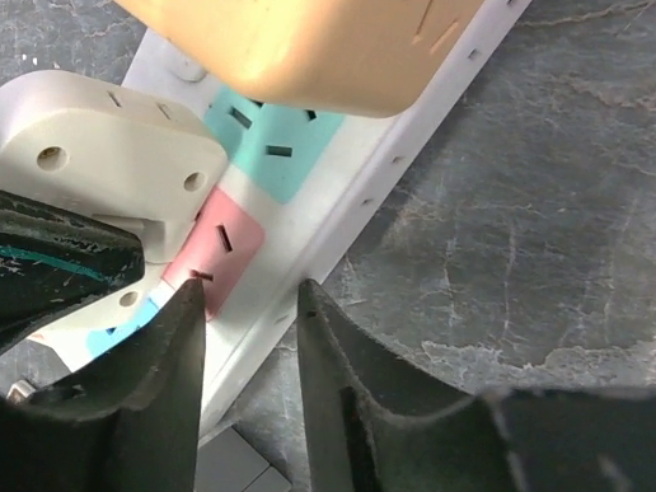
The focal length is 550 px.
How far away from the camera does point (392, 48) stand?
0.084m

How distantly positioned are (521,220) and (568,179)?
0.046ft

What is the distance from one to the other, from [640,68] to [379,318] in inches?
3.45

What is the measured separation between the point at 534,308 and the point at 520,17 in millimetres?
70

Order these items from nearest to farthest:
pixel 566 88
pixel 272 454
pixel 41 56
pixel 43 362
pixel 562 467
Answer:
1. pixel 562 467
2. pixel 566 88
3. pixel 272 454
4. pixel 41 56
5. pixel 43 362

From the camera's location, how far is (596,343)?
0.462 feet

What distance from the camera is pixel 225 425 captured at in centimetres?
19.1

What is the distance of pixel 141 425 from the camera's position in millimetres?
60

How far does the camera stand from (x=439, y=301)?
155 millimetres

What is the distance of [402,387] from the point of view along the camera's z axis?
0.265 ft

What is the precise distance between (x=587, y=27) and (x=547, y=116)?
0.021 metres

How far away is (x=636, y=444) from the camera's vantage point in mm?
35

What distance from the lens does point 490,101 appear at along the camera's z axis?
0.143m

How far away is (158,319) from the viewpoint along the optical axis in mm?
110

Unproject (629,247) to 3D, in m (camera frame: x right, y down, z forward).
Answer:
(0.068, 0.000, 0.135)

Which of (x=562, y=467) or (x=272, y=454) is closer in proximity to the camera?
(x=562, y=467)

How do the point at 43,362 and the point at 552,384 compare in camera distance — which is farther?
the point at 43,362

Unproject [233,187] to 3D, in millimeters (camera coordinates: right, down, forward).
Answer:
(-25, -15, 140)

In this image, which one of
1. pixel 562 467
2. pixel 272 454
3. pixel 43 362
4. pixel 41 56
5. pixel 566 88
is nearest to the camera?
pixel 562 467

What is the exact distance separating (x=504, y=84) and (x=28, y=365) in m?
0.222

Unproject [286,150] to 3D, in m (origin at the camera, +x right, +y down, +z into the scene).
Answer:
(-0.010, -0.023, 0.133)

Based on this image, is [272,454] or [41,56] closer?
[272,454]

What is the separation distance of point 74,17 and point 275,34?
16.9cm
